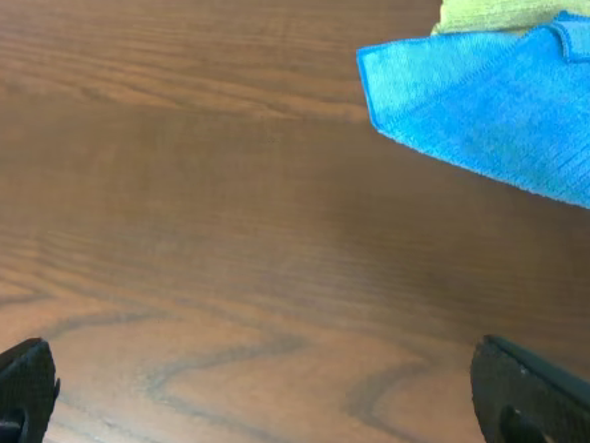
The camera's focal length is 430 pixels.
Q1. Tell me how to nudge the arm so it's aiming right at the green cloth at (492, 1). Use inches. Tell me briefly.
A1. 7.4 in right and 3.2 in up, roughly.

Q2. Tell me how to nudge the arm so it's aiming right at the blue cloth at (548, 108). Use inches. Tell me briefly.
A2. 8.5 in right and 0.4 in up, roughly.

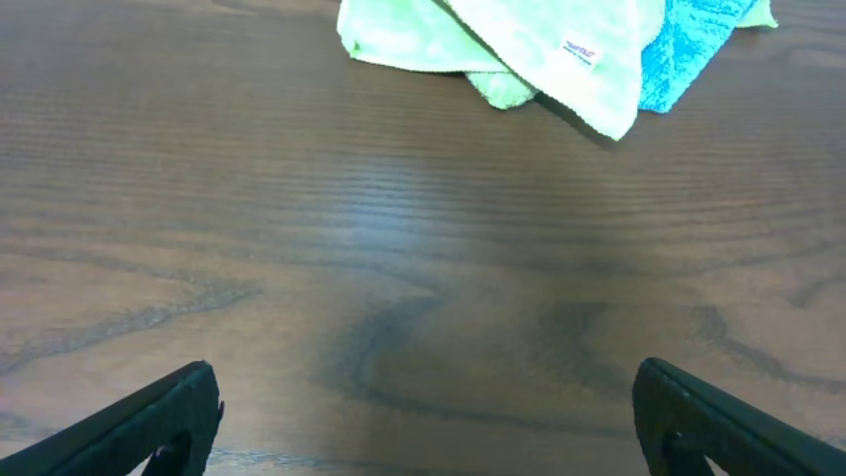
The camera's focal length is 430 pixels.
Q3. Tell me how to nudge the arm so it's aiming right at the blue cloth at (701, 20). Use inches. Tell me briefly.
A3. 6.8 in right and 3.3 in up, roughly.

